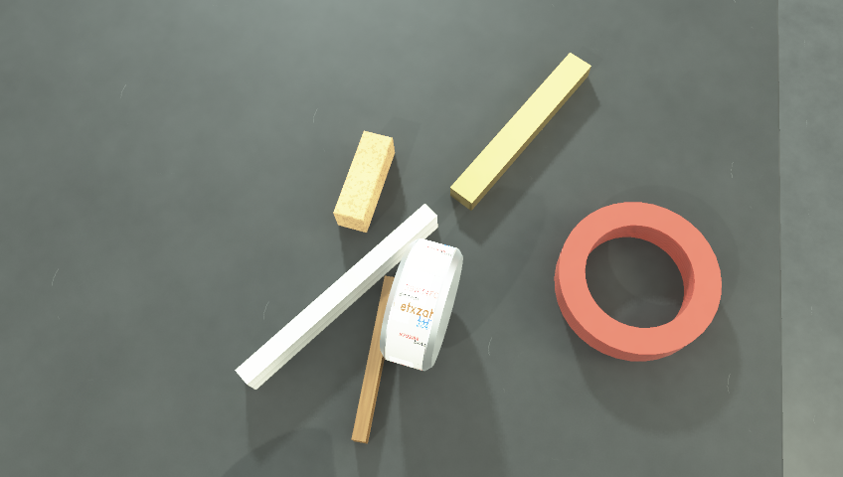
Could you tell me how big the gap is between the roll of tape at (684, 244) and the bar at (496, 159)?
~72 mm.

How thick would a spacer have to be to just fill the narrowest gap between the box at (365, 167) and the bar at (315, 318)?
~21 mm.

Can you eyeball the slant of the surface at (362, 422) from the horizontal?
~1 degree.

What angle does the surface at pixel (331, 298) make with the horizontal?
~0 degrees.

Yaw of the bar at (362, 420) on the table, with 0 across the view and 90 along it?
~80 degrees.

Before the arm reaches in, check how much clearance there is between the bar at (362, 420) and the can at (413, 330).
~3 mm.

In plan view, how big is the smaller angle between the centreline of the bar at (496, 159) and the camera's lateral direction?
~50 degrees.

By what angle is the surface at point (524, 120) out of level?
~0 degrees.

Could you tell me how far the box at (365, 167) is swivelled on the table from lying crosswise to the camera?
~73 degrees.

